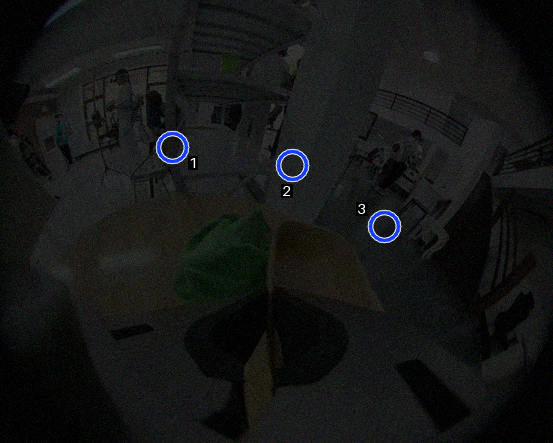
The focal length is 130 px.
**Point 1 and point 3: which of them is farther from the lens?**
point 3

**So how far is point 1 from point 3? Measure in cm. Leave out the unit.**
221.1

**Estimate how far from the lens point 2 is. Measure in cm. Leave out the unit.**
50.6

